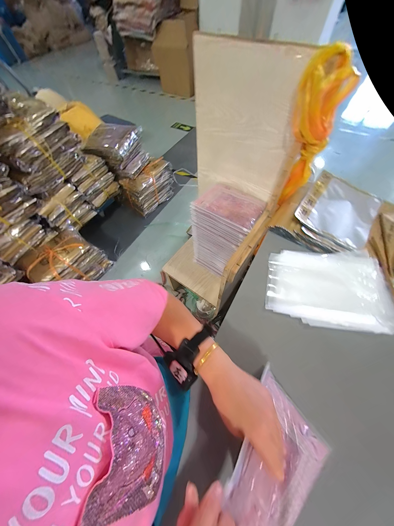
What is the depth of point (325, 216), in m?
0.522
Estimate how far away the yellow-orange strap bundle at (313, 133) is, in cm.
43.7
